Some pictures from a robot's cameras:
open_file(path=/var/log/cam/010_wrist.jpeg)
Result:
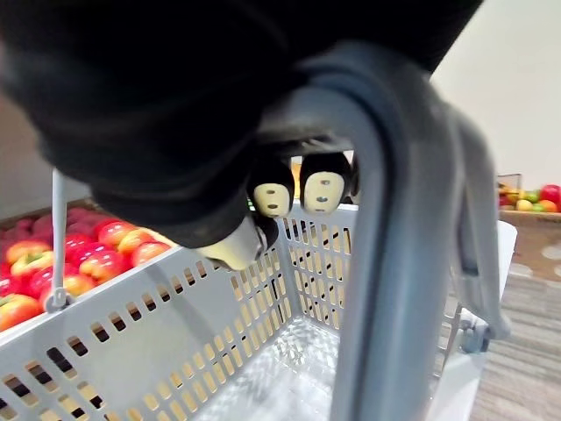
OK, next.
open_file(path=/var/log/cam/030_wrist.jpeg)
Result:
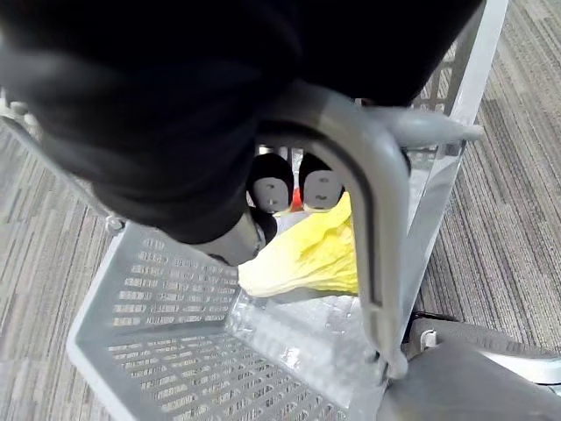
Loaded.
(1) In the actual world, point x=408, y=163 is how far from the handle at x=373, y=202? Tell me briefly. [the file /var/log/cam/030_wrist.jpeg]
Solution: Approximately 0.5 inches.
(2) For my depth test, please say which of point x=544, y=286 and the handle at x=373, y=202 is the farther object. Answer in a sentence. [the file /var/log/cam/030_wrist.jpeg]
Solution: Point x=544, y=286 is the more distant one.
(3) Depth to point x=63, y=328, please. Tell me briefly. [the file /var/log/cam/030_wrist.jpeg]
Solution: About 26.8 inches.
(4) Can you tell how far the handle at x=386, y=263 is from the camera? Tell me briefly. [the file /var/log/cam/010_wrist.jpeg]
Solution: About 2.1 inches.
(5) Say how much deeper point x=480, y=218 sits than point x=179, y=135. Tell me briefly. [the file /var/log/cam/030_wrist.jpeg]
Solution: Looks like 16.6 inches.
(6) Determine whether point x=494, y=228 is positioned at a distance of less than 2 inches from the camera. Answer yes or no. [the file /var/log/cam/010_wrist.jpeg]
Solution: No
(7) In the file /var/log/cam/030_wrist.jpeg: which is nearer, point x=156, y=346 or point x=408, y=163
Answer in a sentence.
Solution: Point x=408, y=163 is closest.
